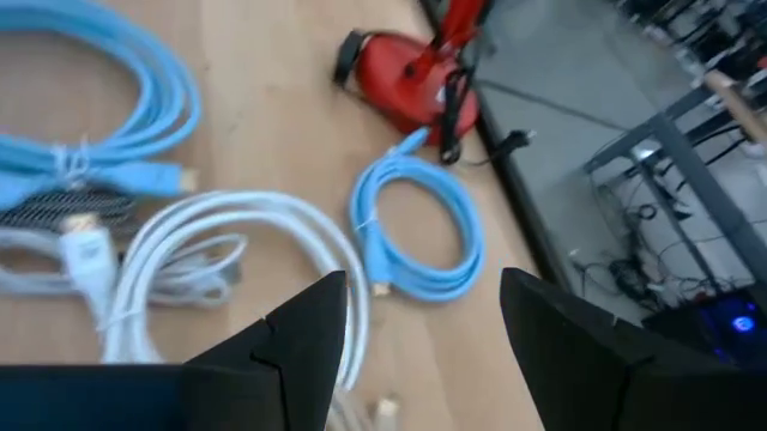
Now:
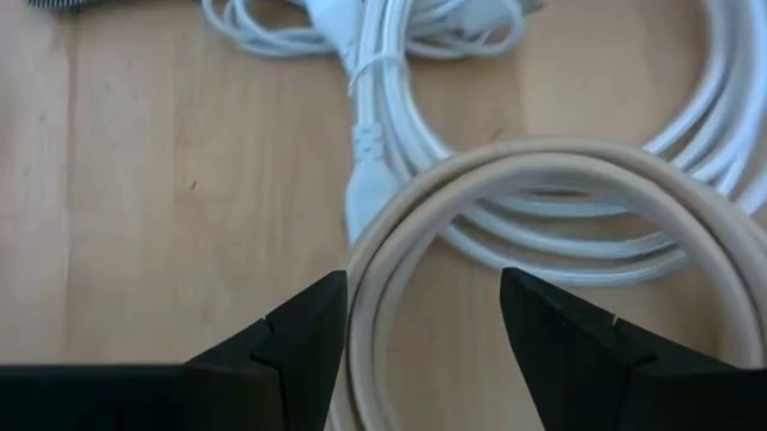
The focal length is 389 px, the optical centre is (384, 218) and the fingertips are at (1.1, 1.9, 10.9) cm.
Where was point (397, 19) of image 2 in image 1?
[146, 288]
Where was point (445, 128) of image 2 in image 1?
[171, 354]
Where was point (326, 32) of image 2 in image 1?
[81, 286]
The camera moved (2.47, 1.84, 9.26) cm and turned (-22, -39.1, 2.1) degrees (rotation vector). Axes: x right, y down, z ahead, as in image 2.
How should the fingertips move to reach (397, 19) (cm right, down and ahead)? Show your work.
Same point in image 1: (146, 288)
Lens distortion: small
Corrected for the turn = (146, 288) rotated by (22, 39.1, -2.1) degrees = (438, 135)
Disparity in y = 135 - 19 = 116 px
Pixels from centre = 135 - 218 = -83 px
Depth = (focal length * move down - pixels from centre * move ahead) / disparity = (389 * 1.84 - (-83) * 9.26) / 116 = (715.76 - (-768.58)) / 116 = 1484.34 / 116 = 12.8 cm
Right of the camera = (x - centre x) * depth / focal length = (397 - 384) * 12.8 / 389 = 0.4 cm
Down from the camera = (y - centre y) * depth / focal length = (19 - 218) * 12.8 / 389 = -6.5 cm
Offset = (right, down, depth) - fingertips = (0.4, -6.5, 12.8) - (1.1, 1.9, 10.9) = (-0.7, -8.4, 1.9) cm
If I closed now, would that point be between the fingertips? no
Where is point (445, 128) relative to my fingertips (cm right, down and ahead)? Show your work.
Same point in image 1: (171, 354)
Lens distortion: small
Corrected for the turn = (171, 354) rotated by (22, 39.1, -2.1) degrees = (463, 190)
Disparity in y = 190 - 128 = 62 px
Pixels from centre = 190 - 218 = -28 px
Depth = (focal length * move down - pixels from centre * move ahead) / disparity = (389 * 1.84 - (-28) * 9.26) / 62 = (715.76 - (-259.28)) / 62 = 975.04 / 62 = 15.7 cm
Right of the camera = (x - centre x) * depth / focal length = (445 - 384) * 15.7 / 389 = 2.5 cm
Down from the camera = (y - centre y) * depth / focal length = (128 - 218) * 15.7 / 389 = -3.6 cm
Offset = (right, down, depth) - fingertips = (2.5, -3.6, 15.7) - (1.1, 1.9, 10.9) = (1.4, -5.5, 4.8) cm
If I closed now, would that point be between the fingertips? no
